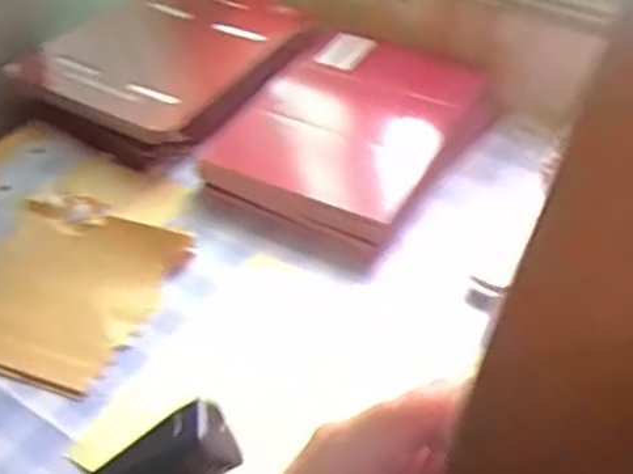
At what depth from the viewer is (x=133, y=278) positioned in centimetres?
55.6

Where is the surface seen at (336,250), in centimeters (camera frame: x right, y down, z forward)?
(1.5, 1.1, 58.5)

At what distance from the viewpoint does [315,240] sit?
58.9 centimetres

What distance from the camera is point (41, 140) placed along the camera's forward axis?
26.05 inches

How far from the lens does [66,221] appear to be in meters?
0.60

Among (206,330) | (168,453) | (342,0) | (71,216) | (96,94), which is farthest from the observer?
(342,0)

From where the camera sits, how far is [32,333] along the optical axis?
51.7 centimetres

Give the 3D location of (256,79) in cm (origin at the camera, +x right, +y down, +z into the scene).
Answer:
(-5.7, -15.0, 70.0)

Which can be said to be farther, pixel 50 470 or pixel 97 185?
pixel 97 185

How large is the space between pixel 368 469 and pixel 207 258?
351 millimetres

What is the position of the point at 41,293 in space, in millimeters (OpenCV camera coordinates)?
(-206, 43, 547)

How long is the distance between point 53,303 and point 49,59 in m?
0.27

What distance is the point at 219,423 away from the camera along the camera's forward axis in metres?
0.32

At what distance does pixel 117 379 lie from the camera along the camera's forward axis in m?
0.50

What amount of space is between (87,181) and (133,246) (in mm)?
98

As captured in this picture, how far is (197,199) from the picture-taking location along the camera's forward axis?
617 millimetres

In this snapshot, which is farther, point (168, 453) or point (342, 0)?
point (342, 0)

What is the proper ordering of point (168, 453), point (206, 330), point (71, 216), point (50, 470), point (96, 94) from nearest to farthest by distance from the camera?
point (168, 453) → point (50, 470) → point (206, 330) → point (71, 216) → point (96, 94)

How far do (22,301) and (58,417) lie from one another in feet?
0.36

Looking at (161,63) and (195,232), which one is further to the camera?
(161,63)

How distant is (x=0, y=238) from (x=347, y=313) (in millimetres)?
284

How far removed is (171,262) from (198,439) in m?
0.28

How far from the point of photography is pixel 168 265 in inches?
22.48
